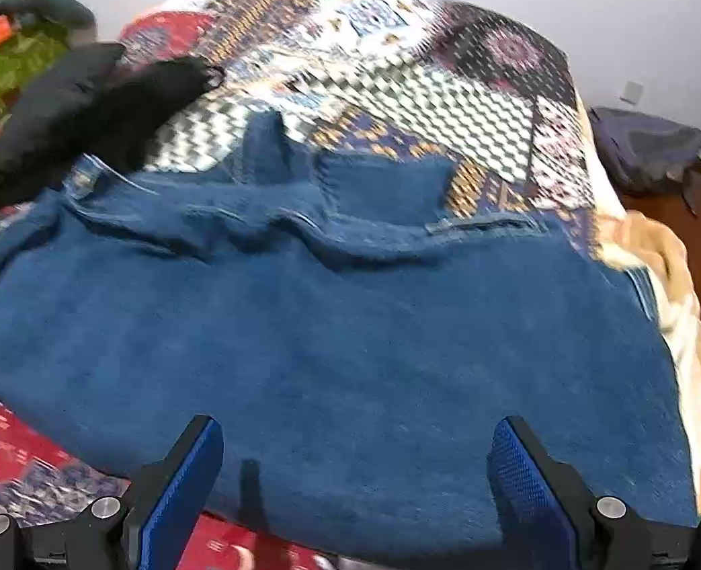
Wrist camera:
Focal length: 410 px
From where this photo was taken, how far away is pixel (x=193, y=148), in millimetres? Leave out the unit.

356

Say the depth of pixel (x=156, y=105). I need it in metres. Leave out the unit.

0.357

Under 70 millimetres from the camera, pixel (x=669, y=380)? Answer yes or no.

No

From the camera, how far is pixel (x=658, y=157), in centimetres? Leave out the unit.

105.0

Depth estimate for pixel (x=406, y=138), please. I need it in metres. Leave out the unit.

0.380

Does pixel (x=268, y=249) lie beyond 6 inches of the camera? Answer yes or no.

Yes

